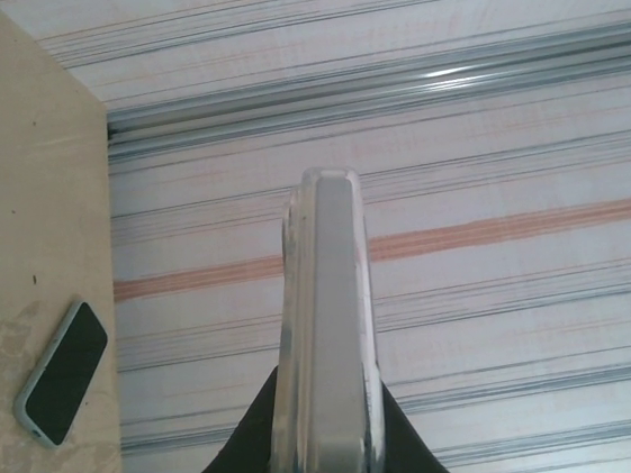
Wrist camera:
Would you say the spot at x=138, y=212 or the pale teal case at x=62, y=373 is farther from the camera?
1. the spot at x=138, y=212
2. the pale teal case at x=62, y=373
1.
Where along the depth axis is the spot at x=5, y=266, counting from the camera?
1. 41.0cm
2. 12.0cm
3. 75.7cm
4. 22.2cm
1.
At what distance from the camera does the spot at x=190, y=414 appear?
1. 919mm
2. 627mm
2.
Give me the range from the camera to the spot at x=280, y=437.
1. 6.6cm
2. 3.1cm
1.
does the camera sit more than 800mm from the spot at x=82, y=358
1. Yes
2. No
2.
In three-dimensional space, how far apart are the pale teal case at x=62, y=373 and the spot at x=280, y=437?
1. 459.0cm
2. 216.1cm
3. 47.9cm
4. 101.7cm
3.
